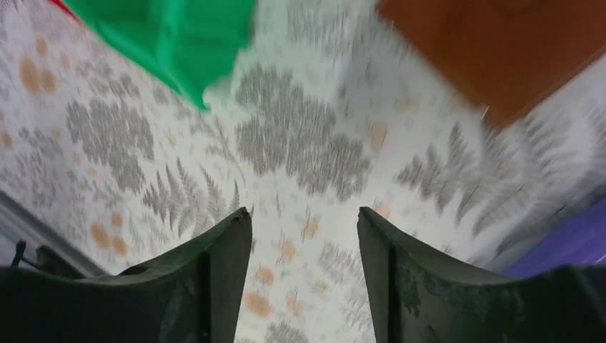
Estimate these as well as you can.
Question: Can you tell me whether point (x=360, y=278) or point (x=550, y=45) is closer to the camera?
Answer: point (x=550, y=45)

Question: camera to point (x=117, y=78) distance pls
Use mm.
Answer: 316

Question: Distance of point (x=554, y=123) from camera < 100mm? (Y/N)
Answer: N

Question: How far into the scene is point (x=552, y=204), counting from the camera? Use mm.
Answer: 180

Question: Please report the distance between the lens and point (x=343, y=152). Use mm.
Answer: 229

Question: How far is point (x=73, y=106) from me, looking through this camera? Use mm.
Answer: 362

